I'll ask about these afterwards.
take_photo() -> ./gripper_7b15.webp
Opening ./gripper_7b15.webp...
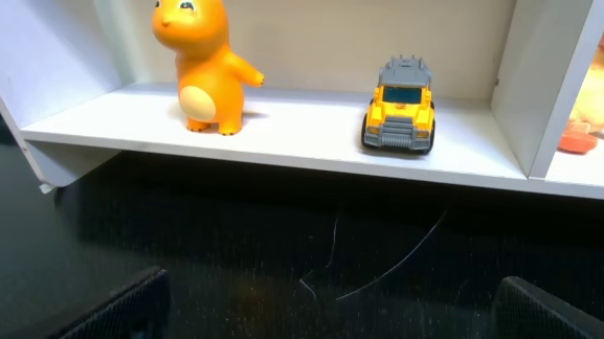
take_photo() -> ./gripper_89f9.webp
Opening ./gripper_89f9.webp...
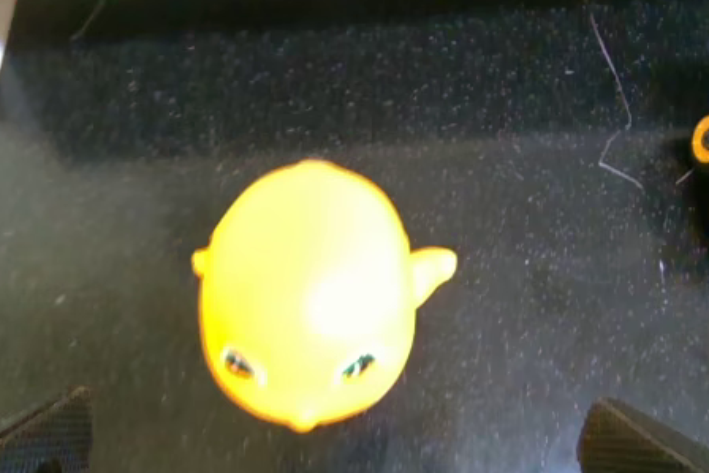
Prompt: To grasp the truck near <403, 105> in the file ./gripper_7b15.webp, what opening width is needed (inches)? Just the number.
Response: 2.1

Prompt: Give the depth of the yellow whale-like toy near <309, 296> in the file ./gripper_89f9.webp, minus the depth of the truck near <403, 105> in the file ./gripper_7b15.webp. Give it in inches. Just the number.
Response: -6.5

